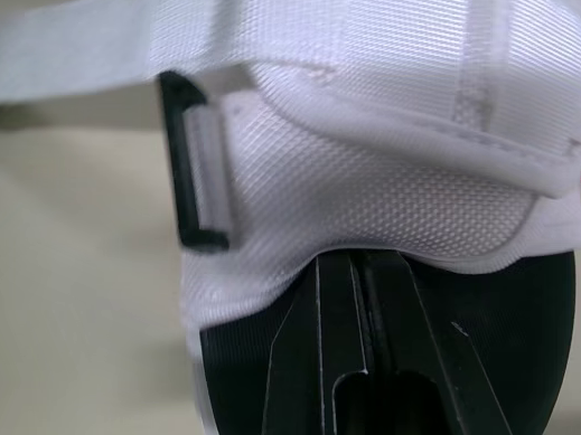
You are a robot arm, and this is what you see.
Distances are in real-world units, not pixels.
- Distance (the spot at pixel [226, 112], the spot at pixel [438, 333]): 2 inches
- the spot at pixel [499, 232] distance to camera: 3 inches
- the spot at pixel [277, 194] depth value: 3 inches
